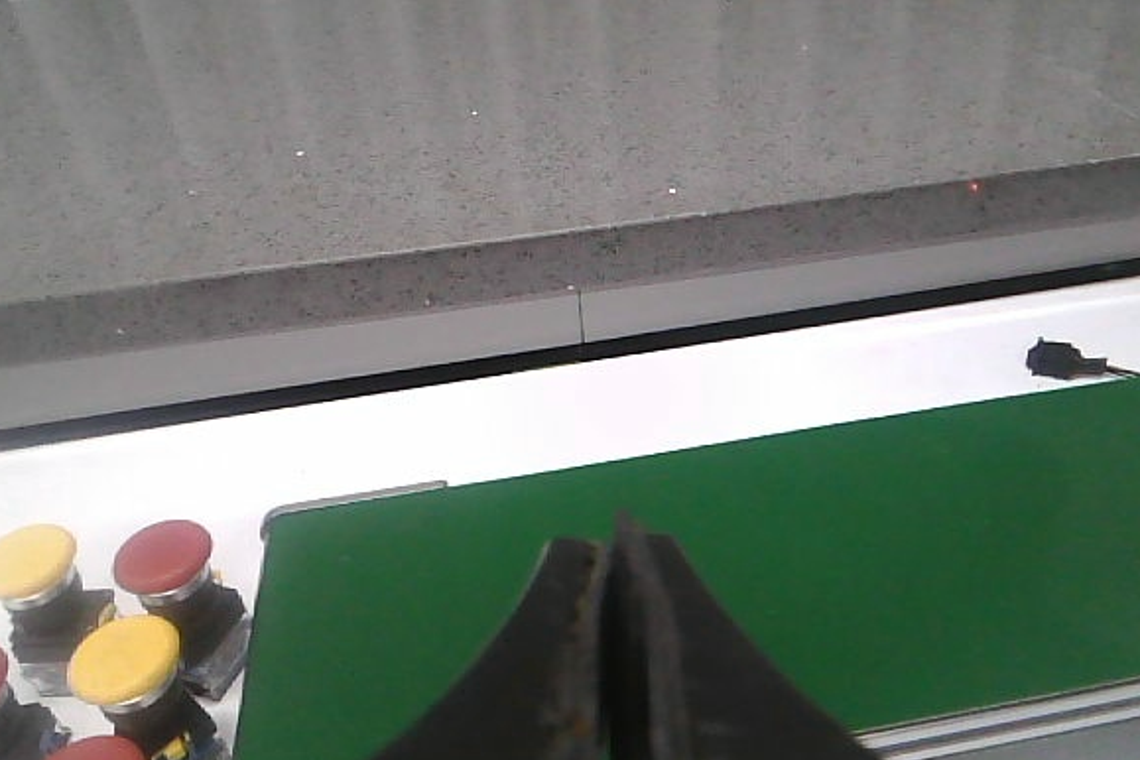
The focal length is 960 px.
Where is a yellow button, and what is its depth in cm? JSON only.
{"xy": [126, 656], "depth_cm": 35.5}
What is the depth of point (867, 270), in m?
0.611
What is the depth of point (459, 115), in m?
0.687
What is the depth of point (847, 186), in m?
0.570
